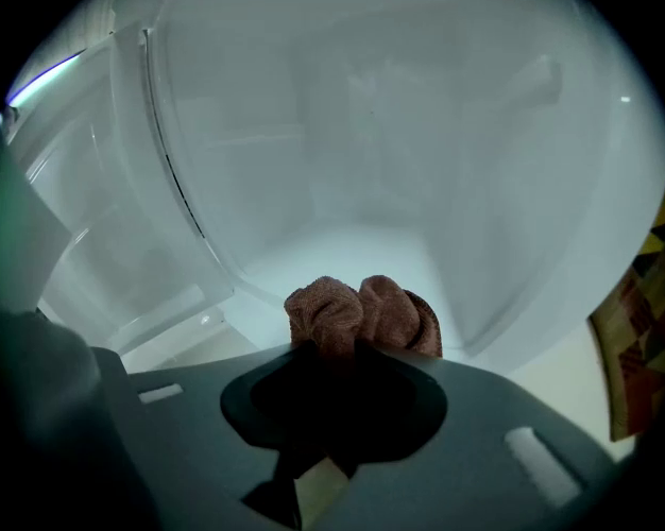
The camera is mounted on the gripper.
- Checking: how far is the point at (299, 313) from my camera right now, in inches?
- 4.0 in
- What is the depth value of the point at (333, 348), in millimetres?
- 85 mm
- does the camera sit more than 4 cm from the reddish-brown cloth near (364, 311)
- Yes
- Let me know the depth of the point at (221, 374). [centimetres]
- 5.2 cm
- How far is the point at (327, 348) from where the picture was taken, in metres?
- 0.086 m
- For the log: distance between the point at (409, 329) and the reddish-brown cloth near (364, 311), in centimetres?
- 3.3 cm
